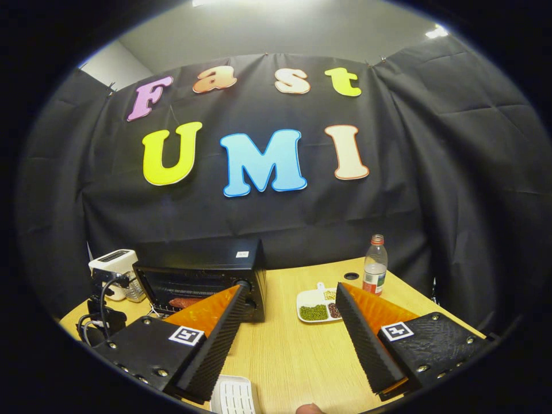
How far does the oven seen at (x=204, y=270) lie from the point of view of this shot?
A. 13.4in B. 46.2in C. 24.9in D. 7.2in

A

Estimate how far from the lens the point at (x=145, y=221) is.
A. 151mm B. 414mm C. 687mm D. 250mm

C

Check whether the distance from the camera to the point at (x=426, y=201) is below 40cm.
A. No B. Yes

A

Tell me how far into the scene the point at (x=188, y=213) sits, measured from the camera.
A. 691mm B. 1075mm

A

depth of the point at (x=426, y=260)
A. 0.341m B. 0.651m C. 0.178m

B

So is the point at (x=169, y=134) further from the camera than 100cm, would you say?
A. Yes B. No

B

